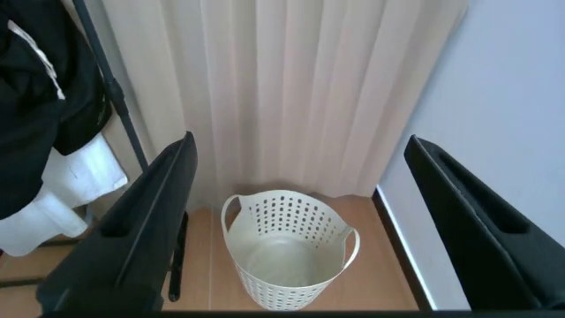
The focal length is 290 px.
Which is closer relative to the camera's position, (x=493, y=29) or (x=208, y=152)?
(x=493, y=29)

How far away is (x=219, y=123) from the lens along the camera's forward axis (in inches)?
42.02

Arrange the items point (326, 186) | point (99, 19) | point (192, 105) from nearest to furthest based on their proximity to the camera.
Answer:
point (99, 19) < point (192, 105) < point (326, 186)

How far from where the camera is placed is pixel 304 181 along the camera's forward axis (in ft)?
4.598

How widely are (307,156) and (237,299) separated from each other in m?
0.646

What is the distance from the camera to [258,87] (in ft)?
3.181

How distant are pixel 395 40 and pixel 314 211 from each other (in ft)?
2.206

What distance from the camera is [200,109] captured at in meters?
1.012

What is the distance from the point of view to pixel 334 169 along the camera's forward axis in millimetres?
1355

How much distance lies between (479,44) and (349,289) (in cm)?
98.7

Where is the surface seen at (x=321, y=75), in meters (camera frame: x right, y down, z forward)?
(0.141, -0.283, 0.966)

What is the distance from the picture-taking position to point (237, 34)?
81.4cm

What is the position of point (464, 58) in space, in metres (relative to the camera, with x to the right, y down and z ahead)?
(0.547, -0.297, 0.834)

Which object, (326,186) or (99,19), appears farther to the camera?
(326,186)

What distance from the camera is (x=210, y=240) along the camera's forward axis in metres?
1.228

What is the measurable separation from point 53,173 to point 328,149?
3.358 feet

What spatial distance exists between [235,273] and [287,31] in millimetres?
918

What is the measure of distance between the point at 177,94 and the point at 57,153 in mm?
420

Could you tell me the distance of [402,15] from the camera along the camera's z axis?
2.709ft

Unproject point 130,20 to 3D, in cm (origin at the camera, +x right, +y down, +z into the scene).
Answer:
(-39.5, -36.4, 74.0)

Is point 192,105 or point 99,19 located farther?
point 192,105

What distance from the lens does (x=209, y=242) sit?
1.221m

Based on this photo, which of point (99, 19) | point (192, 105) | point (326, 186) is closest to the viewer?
point (99, 19)
